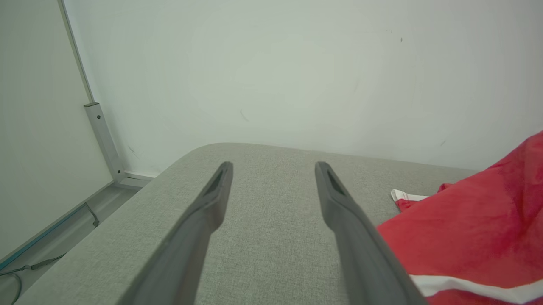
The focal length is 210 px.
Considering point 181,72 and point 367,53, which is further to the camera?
point 181,72

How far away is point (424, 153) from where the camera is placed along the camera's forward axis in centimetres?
54.5

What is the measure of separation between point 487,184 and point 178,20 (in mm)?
686

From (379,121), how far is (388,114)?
2.7cm

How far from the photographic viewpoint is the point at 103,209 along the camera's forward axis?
0.721 metres

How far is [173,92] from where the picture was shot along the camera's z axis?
60.9 cm

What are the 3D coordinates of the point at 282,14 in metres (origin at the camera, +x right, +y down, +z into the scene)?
(0.027, -0.309, 0.473)

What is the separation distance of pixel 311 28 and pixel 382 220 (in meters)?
0.432

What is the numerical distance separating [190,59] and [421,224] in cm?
60.5

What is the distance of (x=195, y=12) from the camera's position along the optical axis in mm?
505

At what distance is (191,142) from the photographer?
671 mm

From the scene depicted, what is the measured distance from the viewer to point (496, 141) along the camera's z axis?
0.497 meters

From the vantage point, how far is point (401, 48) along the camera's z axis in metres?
0.456

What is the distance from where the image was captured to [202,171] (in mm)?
360

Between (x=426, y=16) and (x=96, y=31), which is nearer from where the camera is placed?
(x=426, y=16)

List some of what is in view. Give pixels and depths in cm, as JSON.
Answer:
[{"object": "garment", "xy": [466, 228], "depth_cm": 19.9}]

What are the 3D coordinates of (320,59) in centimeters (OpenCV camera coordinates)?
(11.9, -21.3, 49.8)

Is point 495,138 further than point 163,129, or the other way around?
point 163,129
